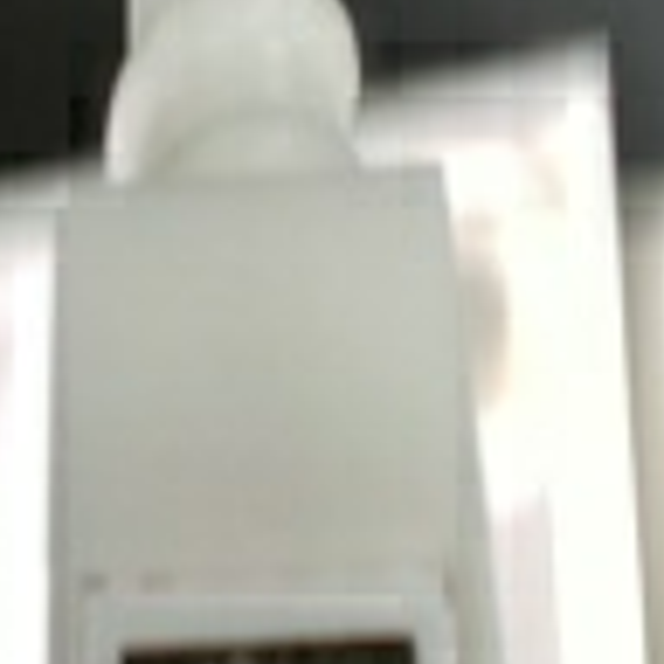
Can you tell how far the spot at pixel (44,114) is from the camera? 20.9 cm
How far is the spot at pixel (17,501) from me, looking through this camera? 21.2 cm
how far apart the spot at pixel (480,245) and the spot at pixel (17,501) 9.5 cm
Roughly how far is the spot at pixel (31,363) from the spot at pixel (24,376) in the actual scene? 0.2 cm
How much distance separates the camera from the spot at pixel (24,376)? 21.0 cm
